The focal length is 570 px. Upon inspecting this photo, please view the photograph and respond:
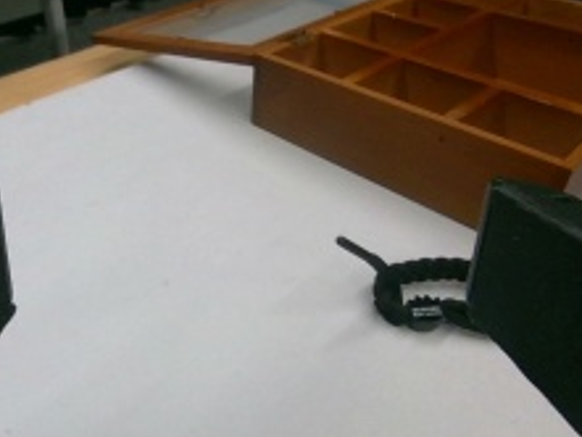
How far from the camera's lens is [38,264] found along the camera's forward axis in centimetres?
27.4

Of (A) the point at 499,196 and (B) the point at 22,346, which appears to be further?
(B) the point at 22,346

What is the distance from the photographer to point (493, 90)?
348 millimetres

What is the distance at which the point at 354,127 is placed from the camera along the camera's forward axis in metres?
0.350

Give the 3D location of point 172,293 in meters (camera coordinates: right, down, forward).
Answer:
(-0.057, 0.036, 0.267)

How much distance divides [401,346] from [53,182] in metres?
0.218

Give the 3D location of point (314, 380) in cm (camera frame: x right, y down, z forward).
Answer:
(0.9, 6.6, 23.6)

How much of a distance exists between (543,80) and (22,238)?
1.285 feet

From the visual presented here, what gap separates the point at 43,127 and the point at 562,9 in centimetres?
41.5

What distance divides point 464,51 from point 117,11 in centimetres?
240.3

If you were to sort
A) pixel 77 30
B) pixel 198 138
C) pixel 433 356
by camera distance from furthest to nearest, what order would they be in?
pixel 77 30
pixel 198 138
pixel 433 356

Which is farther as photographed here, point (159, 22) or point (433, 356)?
point (159, 22)

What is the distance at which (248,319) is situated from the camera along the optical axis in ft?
0.848

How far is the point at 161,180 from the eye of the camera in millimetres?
342

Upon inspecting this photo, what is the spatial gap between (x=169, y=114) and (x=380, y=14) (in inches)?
6.97

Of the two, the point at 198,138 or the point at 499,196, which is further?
the point at 198,138

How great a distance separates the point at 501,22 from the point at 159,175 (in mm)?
292

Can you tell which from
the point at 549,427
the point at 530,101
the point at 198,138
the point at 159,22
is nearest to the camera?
the point at 549,427

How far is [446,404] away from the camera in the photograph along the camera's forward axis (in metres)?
0.234

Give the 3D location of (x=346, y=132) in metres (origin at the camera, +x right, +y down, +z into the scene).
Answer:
(0.031, -0.051, 0.355)

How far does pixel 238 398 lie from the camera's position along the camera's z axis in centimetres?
22.5

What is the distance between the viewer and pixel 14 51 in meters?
2.085

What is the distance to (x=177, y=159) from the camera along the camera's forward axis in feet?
1.186
